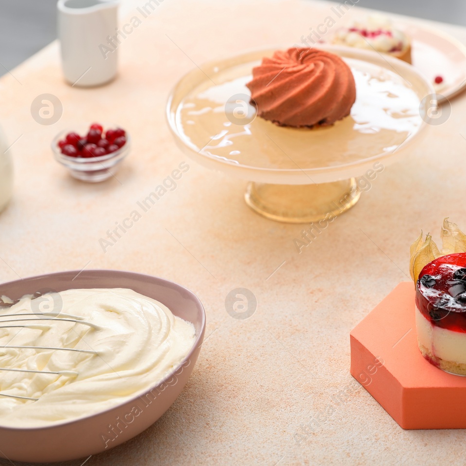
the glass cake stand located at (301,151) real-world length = 22 centimetres
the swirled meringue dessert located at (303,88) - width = 9 centimetres
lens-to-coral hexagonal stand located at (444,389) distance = 70 centimetres
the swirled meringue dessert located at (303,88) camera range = 86 centimetres
